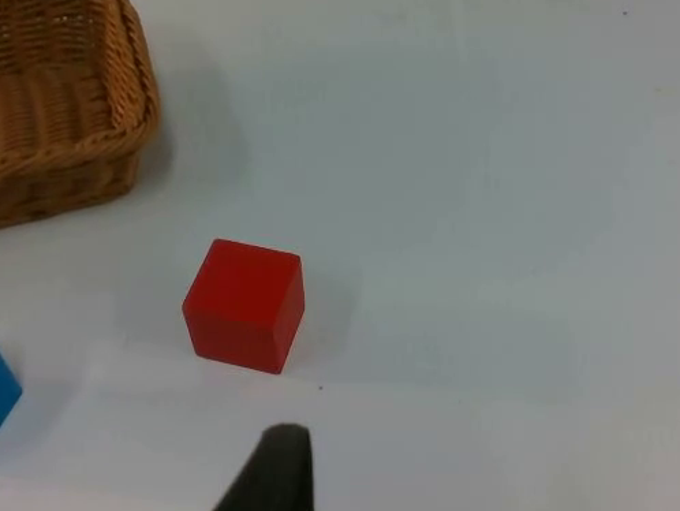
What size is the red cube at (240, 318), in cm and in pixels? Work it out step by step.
True size ≈ 6.6 cm
Endpoints: (230, 364), (258, 246)
Size in the image = sqrt((258 - 230)^2 + (364 - 246)^2) = 121 px
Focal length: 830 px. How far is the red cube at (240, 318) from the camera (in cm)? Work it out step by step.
Depth = focal length * true size / size in the image = 830 * 6.6 / 121 = 45.3 cm
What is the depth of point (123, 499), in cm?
40.8
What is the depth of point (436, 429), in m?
0.430
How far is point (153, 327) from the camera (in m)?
0.472
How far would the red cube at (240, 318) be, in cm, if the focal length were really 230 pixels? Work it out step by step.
Depth = focal length * true size / size in the image = 230 * 6.6 / 121 = 12.5 cm
